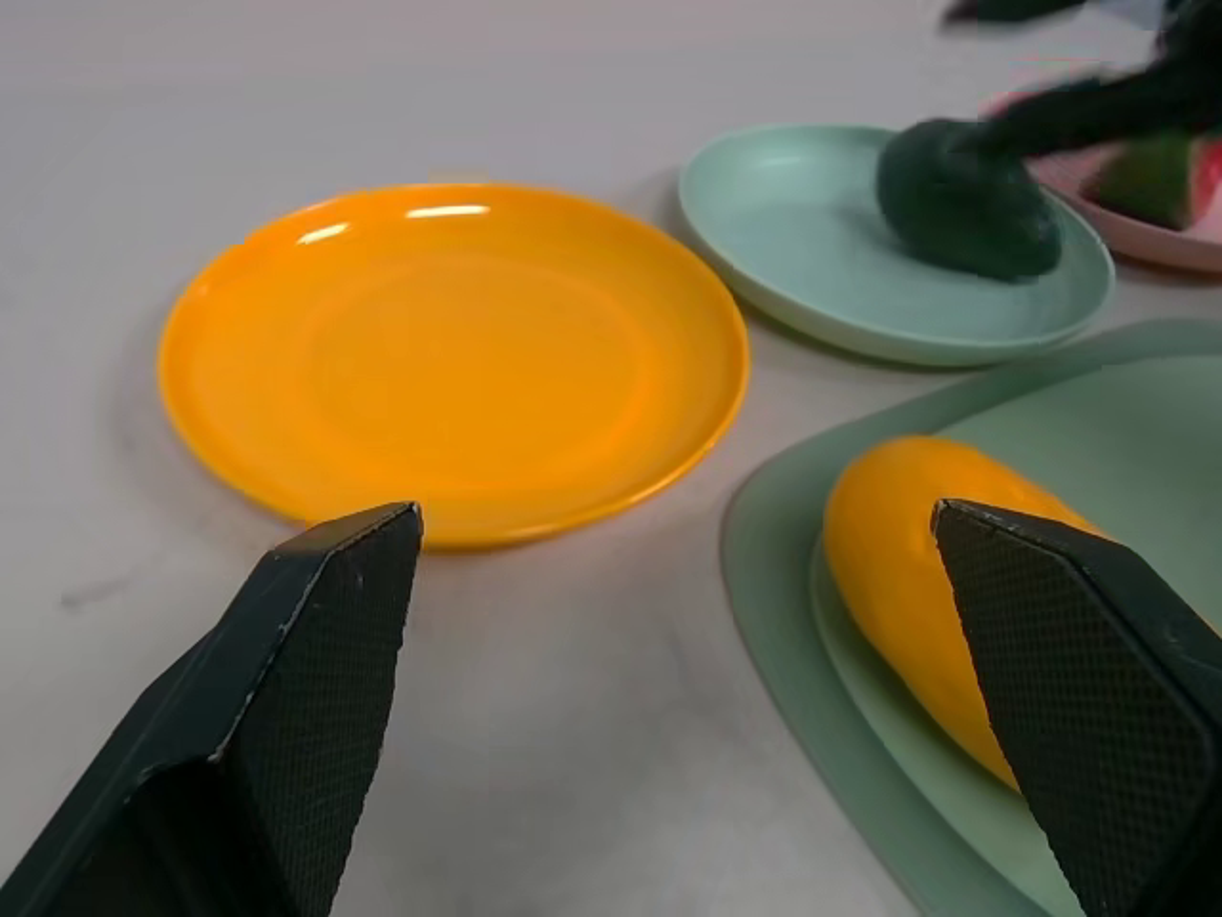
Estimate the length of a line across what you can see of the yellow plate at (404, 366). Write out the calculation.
Real size ≈ 18.5 cm
Endpoints: (161, 366), (747, 366)
Apparent size = 747 − 161 = 586 px
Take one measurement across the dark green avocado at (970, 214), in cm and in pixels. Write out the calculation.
Real size ≈ 8.4 cm
Endpoints: (910, 128), (1016, 280)
Apparent size = √((1016 − 910)² + (280 − 128)²) = 185 px
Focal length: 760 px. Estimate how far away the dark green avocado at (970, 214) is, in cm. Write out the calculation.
Distance = focal length × real size ÷ apparent size = 760 × 8.4 ÷ 185 = 34.5 cm
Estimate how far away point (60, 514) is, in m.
0.209
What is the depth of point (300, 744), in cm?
6.7
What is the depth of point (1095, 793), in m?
0.070
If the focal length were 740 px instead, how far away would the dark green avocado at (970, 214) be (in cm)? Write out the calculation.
Distance = focal length × real size ÷ apparent size = 740 × 8.4 ÷ 185 = 33.6 cm
